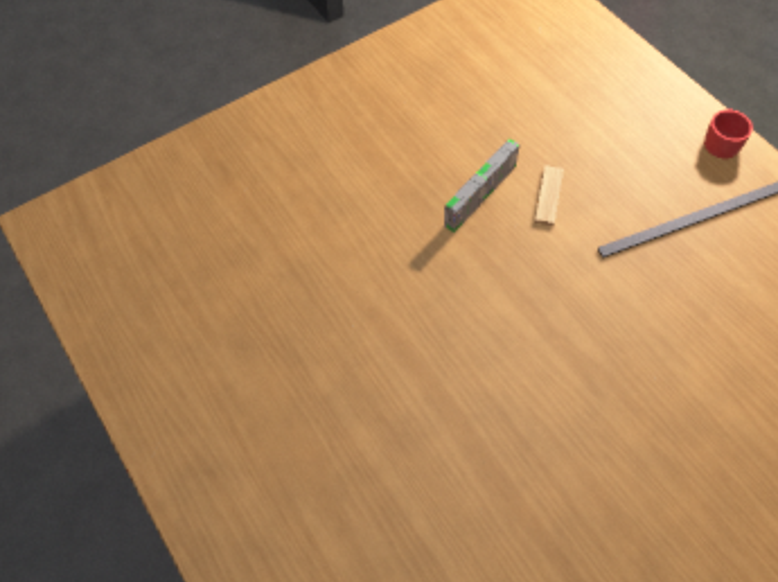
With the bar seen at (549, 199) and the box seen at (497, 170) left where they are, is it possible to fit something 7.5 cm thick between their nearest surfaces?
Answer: no
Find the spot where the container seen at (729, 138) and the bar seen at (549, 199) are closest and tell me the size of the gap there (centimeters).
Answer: 20.8 cm
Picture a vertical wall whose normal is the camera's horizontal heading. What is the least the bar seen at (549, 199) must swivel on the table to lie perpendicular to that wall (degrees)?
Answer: 17°
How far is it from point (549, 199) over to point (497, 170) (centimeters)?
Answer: 8.3 cm
